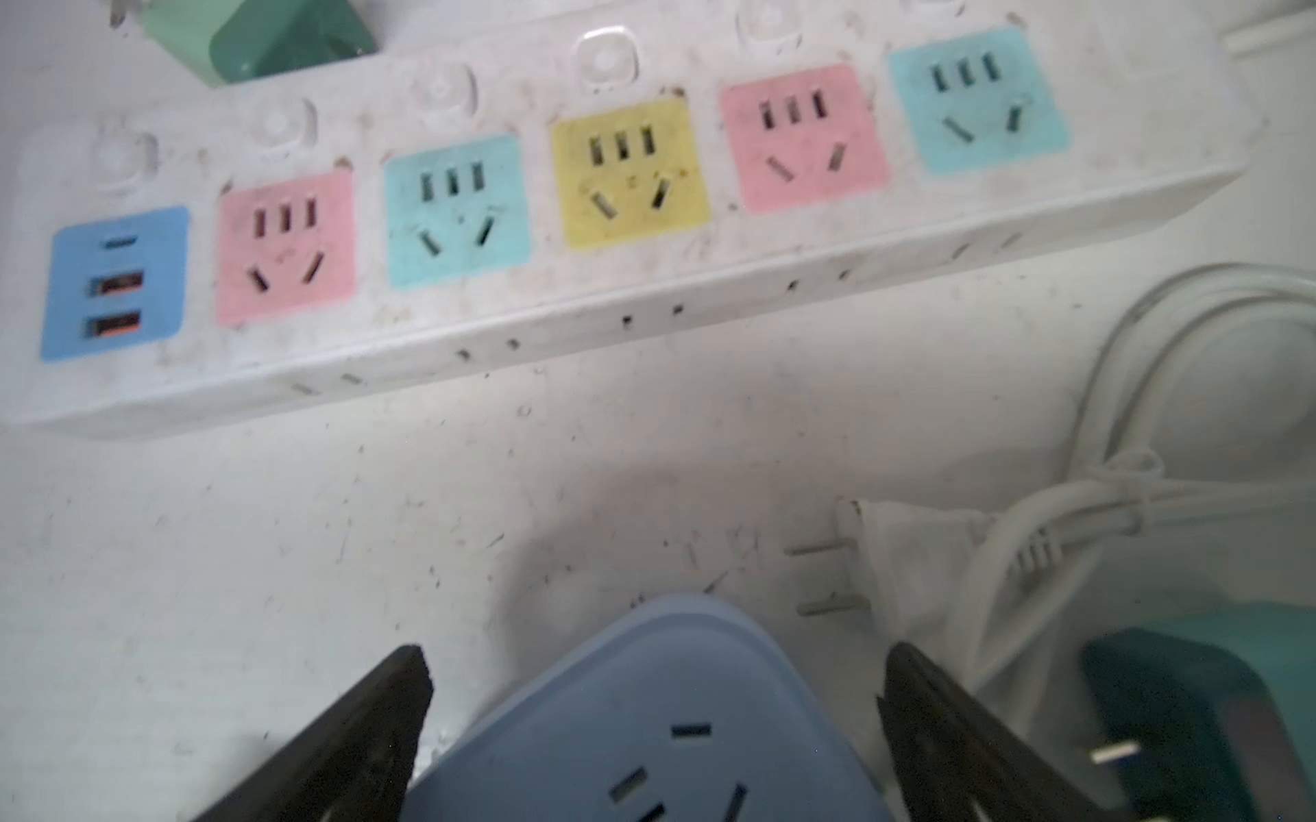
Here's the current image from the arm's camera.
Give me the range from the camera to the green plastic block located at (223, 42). 129 millimeters.
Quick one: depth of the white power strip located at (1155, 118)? 106 millimeters.
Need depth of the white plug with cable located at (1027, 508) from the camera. 114 millimeters.
